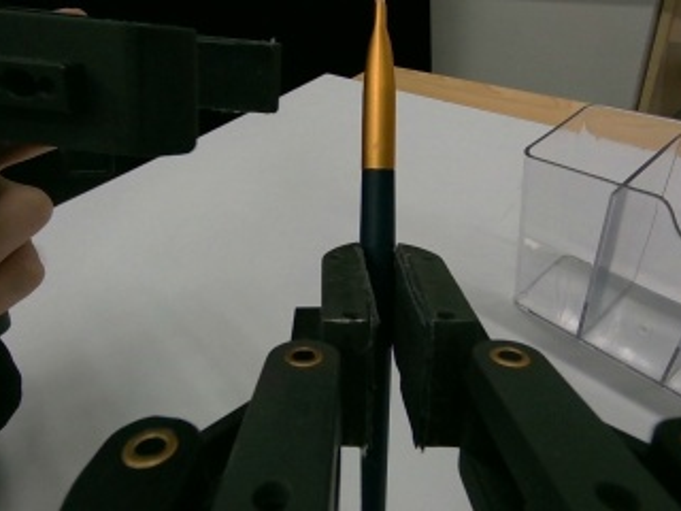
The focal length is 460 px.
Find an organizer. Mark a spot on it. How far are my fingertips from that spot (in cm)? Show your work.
Where the fingertips would meet: at (374, 282), depth ~ 11.2 cm
Organizer: at (652, 250), depth ~ 18.4 cm
Forward = object depth - fingertip depth = 18.4 - 11.2 = 7.2 cm
Right of the fingertips ~ 11.7 cm
Down from the fingertips ~ -0.8 cm
Total distance = sqrt(forward**2 + right**2 + down**2) = sqrt(7.2**2 + 11.7**2 + (-0.8)**2) = 13.8 cm
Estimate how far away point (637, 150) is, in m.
0.226
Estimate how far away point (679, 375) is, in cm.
20.6
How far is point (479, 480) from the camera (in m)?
0.068
